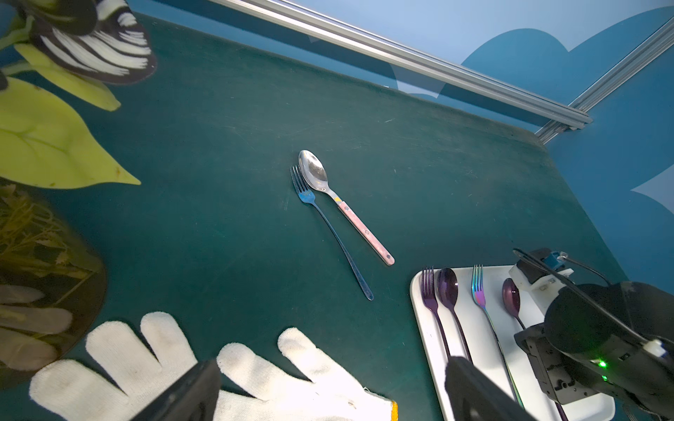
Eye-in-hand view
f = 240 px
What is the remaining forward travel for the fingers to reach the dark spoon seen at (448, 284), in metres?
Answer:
The fingertips would draw even with the dark spoon seen at (448, 284) after a forward move of 0.201 meters.
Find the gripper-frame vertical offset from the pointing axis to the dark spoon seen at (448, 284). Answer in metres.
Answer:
In the gripper's frame, the vertical correction needed to align with the dark spoon seen at (448, 284) is 0.136 meters down.
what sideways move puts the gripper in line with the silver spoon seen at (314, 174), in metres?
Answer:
The lateral move that lines the hand up with the silver spoon seen at (314, 174) is 0.027 meters left.
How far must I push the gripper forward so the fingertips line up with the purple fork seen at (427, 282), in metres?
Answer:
Ignoring sideways offset, the purple fork seen at (427, 282) is ahead of the fingertips along the tool axis by 0.203 meters.
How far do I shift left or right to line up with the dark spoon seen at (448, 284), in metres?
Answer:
The arm's lateral step to align the jaws with the dark spoon seen at (448, 284) is 0.164 meters right.
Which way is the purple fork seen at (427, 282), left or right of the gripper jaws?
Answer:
Measured against the claw, the purple fork seen at (427, 282) lies right.
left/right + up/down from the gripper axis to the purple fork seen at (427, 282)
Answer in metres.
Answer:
To center the purple fork seen at (427, 282) on the tool axis, the gripper moves 0.135 meters right and 0.135 meters down.
